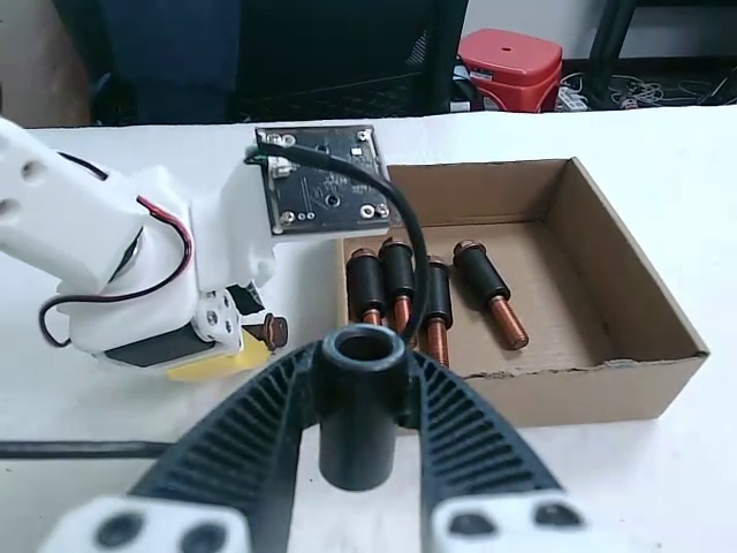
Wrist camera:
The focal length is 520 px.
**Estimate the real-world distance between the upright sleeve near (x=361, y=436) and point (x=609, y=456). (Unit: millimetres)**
Looks like 159 millimetres.

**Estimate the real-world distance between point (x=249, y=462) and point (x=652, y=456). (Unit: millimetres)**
Looks like 210 millimetres.

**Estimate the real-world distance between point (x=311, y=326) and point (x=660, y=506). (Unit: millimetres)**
Looks like 182 millimetres.

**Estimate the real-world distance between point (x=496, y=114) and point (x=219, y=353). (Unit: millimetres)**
Looks like 350 millimetres.

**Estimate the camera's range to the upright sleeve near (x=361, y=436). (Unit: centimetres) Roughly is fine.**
Depth: 12 centimetres.

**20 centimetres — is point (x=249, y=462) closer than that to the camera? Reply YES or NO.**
YES.

